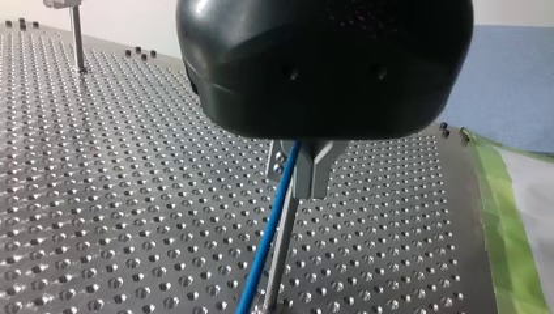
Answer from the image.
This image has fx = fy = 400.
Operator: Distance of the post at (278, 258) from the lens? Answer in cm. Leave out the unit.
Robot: 24
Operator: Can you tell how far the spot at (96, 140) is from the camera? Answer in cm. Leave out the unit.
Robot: 41
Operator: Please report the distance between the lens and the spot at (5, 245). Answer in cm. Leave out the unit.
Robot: 27
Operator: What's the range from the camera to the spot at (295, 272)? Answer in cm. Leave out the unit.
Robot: 29
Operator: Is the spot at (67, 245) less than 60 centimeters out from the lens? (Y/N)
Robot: Y
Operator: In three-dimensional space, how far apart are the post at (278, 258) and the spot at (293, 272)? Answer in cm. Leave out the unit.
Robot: 6
